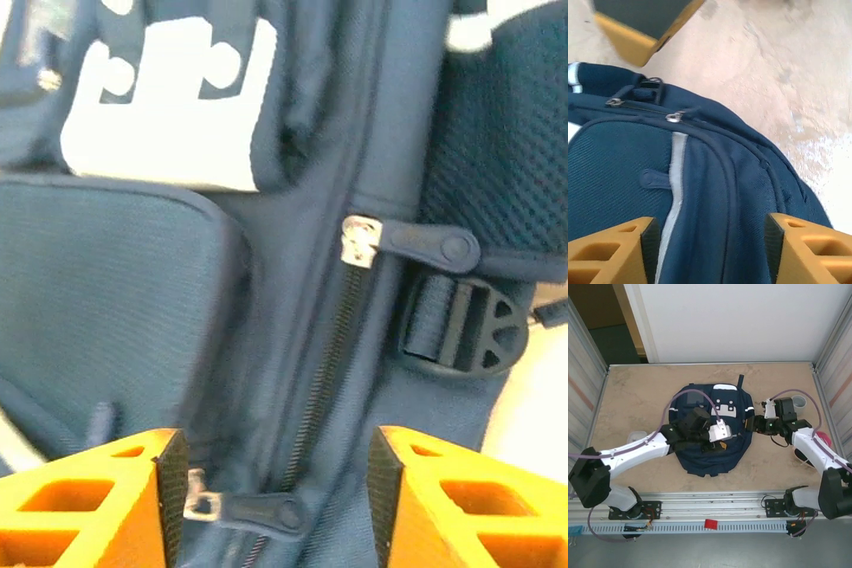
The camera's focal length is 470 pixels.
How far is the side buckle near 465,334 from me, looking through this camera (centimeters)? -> 13.8
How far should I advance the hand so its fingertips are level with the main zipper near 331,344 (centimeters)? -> 5.3
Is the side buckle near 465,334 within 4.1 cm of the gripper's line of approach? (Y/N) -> N
